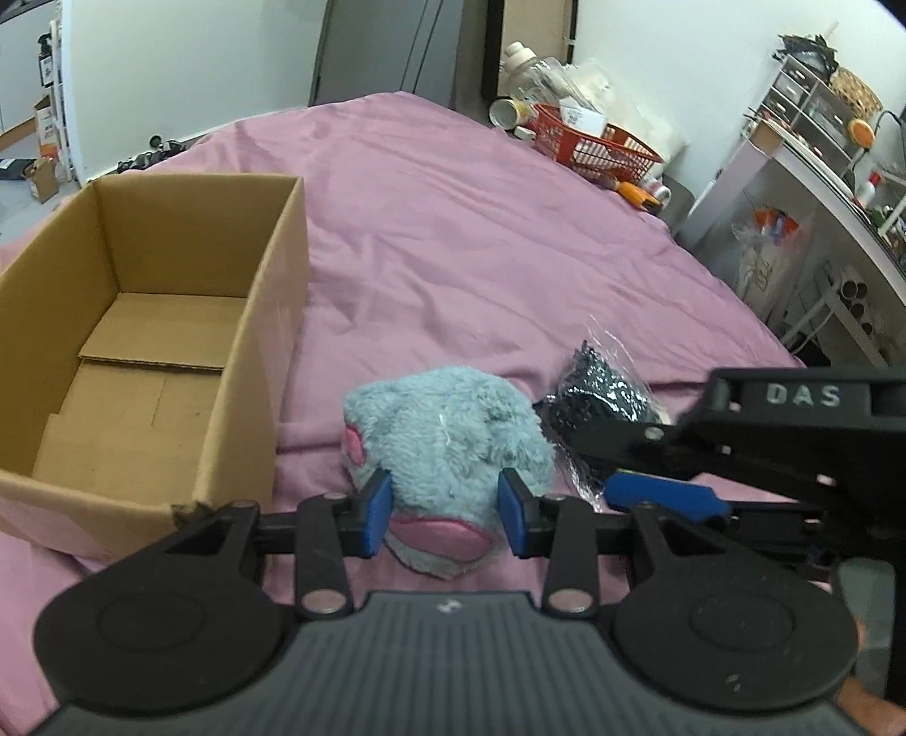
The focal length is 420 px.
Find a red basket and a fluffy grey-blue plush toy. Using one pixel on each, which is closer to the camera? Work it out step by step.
Red basket: pixel (621, 157), depth: about 55.5 cm
Fluffy grey-blue plush toy: pixel (445, 430), depth: about 14.7 cm
Compare the depths: 14.7 < 55.5
Closer to the camera: fluffy grey-blue plush toy
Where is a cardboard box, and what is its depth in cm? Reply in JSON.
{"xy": [152, 310], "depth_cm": 23.5}
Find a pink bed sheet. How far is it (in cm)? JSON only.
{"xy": [454, 246], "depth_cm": 34.4}
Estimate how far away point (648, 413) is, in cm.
21.8
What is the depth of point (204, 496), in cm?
8.9
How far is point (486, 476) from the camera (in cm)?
14.4
